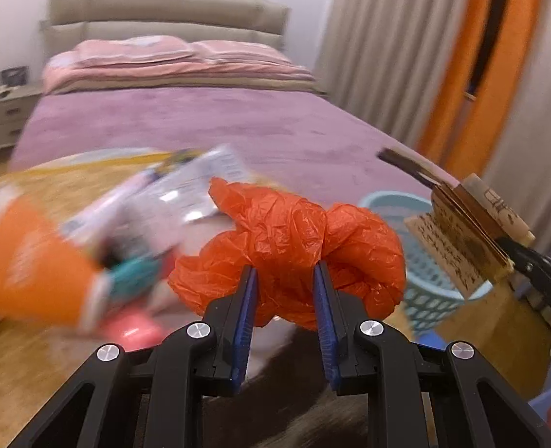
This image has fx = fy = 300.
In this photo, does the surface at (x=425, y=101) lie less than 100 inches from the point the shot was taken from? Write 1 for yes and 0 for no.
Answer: 1
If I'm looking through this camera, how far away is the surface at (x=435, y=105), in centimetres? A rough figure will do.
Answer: Roughly 174 centimetres.
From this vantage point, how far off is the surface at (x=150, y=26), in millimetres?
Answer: Estimated at 1594 millimetres.
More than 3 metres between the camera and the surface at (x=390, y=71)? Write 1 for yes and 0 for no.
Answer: 0
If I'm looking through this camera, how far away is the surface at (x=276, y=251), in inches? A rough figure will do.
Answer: That's 5 inches.
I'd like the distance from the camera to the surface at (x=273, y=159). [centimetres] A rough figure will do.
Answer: Approximately 95 centimetres.
